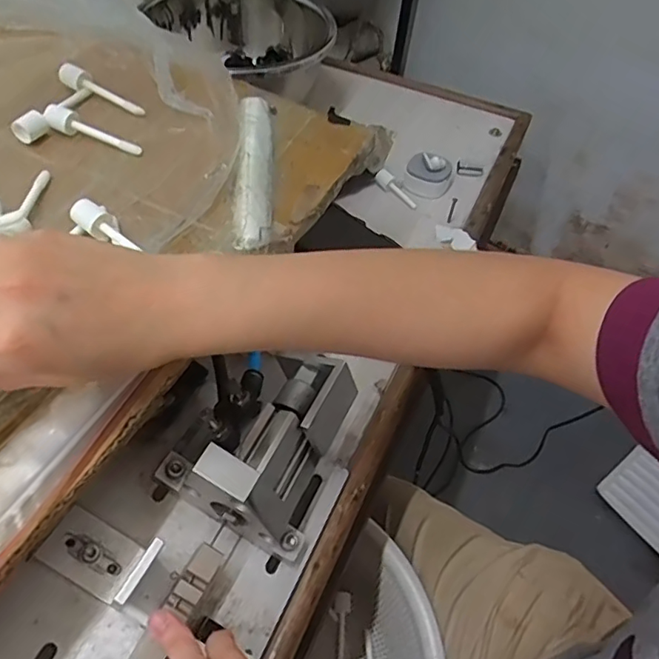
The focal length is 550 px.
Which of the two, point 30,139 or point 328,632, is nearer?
point 30,139

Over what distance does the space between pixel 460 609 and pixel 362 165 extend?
0.418 metres

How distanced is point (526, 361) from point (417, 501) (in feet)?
1.237

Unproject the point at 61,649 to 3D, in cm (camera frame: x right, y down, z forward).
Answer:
(-15.2, 18.2, 31.0)

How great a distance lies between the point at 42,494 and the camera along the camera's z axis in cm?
25.6

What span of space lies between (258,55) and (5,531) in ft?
2.598

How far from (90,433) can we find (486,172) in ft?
1.971

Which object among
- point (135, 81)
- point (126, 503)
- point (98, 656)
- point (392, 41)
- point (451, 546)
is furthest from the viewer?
point (392, 41)

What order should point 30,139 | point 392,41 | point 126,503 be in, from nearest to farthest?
point 126,503 → point 30,139 → point 392,41

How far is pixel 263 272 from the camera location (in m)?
0.270

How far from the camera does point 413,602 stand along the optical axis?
0.546 meters

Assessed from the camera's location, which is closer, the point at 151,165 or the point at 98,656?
the point at 98,656

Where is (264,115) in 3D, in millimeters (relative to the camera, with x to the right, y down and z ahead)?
(-54, -180, 458)

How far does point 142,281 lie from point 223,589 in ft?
0.716

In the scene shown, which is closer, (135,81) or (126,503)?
(126,503)

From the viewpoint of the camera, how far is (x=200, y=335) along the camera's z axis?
0.262 m

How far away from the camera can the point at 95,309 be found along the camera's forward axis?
23.7 cm

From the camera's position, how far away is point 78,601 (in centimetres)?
32.2

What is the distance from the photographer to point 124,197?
1.334 ft

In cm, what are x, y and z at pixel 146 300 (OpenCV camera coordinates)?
(-8.4, -1.3, 25.0)

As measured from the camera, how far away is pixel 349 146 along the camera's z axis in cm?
45.6

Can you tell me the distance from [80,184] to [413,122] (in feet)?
2.006

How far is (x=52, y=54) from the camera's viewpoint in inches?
19.68
